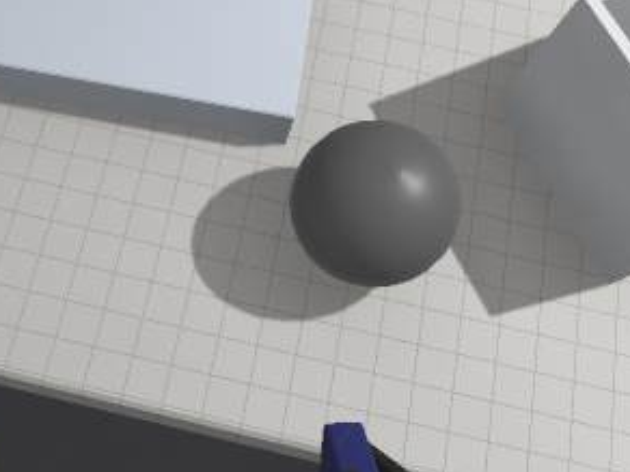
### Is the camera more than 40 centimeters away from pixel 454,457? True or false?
false

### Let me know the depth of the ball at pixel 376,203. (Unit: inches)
11.7 inches

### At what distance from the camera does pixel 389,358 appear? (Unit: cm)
34.3 centimeters

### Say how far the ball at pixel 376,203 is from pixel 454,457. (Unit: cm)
10.5 centimeters

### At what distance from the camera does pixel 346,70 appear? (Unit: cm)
38.5 centimeters

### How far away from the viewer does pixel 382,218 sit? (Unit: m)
0.299 meters

